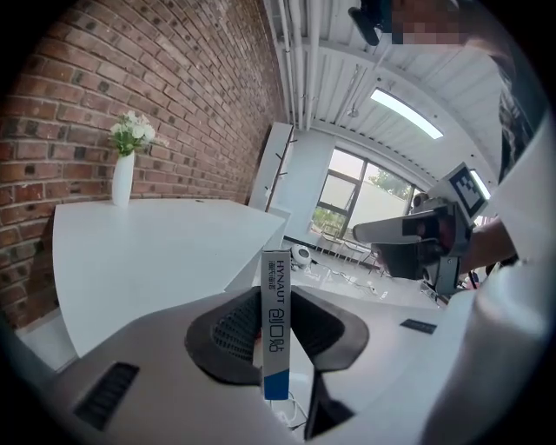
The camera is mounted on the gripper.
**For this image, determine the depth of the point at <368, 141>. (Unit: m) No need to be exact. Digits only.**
2.34

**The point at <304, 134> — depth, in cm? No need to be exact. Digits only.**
261

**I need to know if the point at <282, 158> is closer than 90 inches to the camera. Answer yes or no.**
yes

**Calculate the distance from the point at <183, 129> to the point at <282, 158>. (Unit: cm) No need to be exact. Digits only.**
102

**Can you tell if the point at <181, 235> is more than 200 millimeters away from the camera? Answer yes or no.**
yes

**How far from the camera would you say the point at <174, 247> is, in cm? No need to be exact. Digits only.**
26

